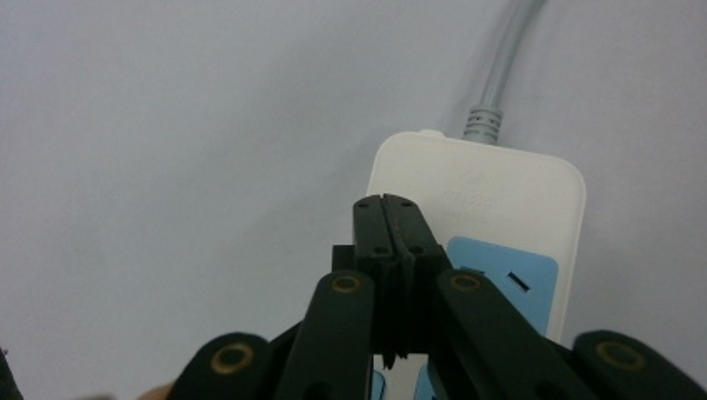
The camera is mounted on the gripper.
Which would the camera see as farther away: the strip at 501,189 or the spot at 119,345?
spot at 119,345
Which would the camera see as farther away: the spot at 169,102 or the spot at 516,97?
spot at 169,102
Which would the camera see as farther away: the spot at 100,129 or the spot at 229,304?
spot at 100,129
